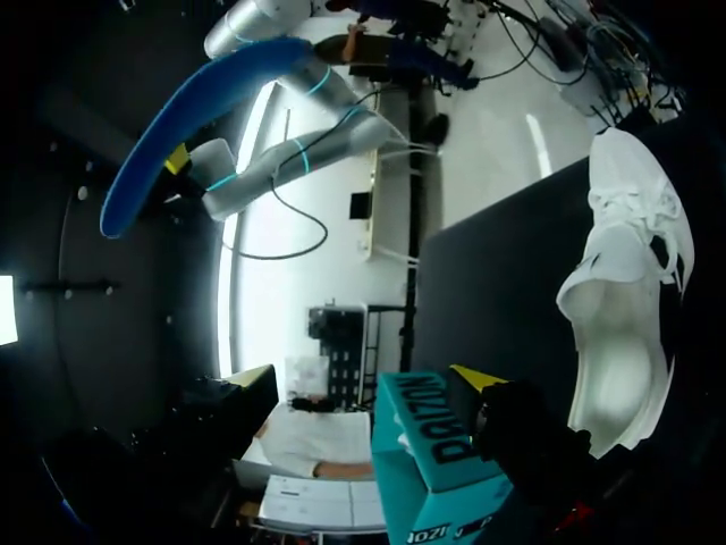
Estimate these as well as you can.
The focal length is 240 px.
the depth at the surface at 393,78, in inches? around 82.7 inches
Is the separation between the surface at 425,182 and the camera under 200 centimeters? no
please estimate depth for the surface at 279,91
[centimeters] around 303.6 centimeters
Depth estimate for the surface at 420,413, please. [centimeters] around 38.0 centimeters
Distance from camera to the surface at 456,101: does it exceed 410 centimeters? no
